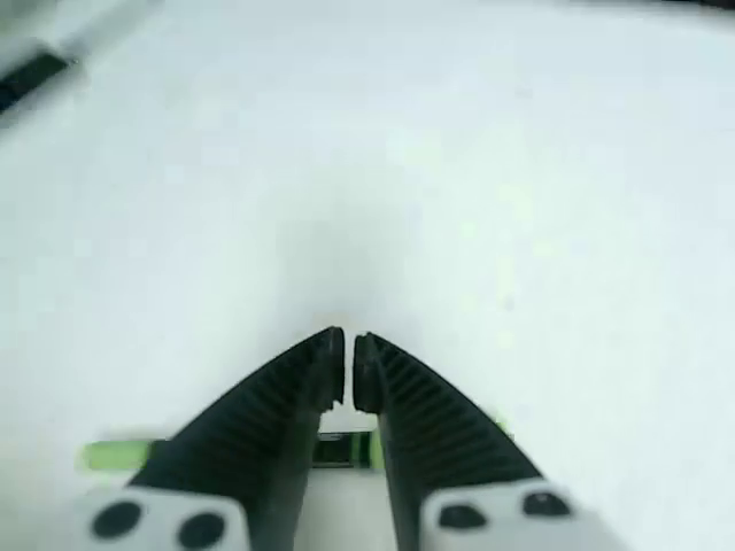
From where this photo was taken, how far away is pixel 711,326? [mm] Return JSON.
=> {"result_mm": 176}
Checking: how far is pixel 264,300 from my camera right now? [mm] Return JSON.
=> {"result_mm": 217}
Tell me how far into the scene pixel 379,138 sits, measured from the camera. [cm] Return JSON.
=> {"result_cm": 27.4}
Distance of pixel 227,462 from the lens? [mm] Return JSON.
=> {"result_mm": 88}
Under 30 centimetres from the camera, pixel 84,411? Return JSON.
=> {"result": true}
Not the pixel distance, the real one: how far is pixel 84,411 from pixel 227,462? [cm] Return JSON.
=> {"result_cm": 13.3}
